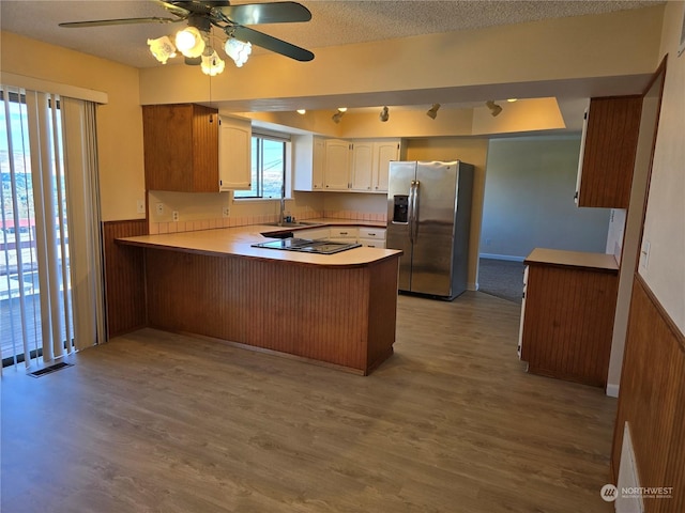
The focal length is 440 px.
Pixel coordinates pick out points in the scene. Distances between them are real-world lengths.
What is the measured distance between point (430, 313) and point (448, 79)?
9.27ft

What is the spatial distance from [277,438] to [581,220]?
23.7 ft

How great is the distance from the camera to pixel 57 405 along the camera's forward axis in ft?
8.86

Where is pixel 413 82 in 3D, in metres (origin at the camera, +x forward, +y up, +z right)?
(2.83, 1.13, 0.46)

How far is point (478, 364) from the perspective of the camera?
3518 mm

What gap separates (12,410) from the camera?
8.59 feet

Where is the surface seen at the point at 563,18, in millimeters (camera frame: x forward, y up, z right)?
(2438, 1334, 1238)

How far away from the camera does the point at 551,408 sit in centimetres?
284

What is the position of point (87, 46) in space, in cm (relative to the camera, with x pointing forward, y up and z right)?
(321, 155, -188)

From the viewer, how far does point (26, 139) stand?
3.04m

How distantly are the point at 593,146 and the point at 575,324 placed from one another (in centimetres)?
127

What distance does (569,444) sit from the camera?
2445 millimetres

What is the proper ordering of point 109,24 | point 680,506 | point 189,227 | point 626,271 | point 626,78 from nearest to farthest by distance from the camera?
point 680,506 < point 109,24 < point 626,78 < point 626,271 < point 189,227

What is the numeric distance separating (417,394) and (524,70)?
2167mm

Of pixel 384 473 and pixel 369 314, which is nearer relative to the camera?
pixel 384 473

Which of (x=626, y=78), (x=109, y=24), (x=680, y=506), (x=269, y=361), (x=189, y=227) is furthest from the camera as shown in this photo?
(x=189, y=227)

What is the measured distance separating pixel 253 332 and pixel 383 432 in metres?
1.61

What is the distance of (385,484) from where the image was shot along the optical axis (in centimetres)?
207

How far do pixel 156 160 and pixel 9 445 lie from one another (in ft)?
8.12

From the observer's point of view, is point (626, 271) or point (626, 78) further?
point (626, 271)

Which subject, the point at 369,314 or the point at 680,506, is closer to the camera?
the point at 680,506

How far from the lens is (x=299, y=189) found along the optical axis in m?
6.16

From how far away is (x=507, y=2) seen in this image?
226cm
